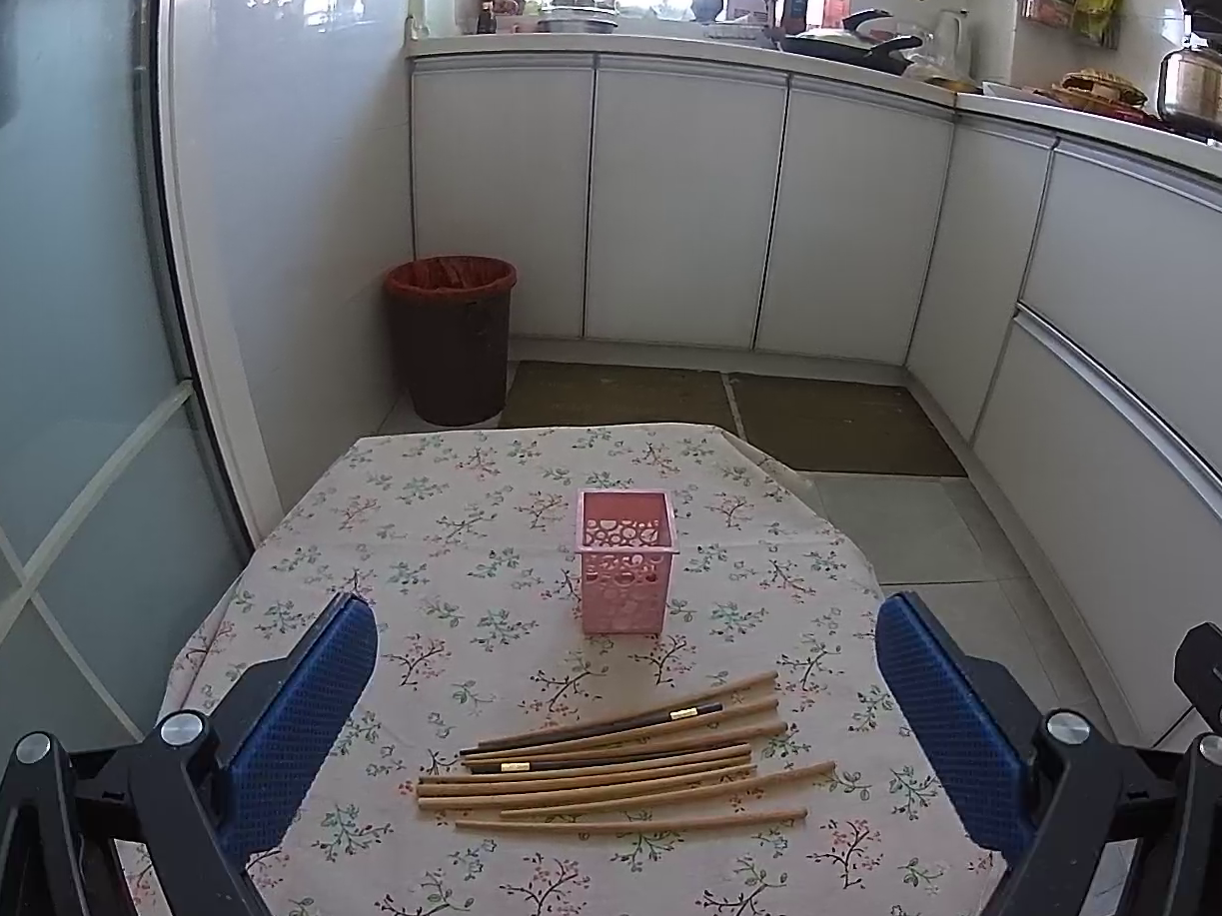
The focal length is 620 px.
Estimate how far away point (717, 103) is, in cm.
113.0
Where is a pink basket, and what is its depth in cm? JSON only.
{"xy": [626, 526], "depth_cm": 50.9}
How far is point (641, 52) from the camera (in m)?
1.074
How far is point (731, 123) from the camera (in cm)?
115.2
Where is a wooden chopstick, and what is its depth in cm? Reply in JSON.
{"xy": [815, 770], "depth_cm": 38.4}
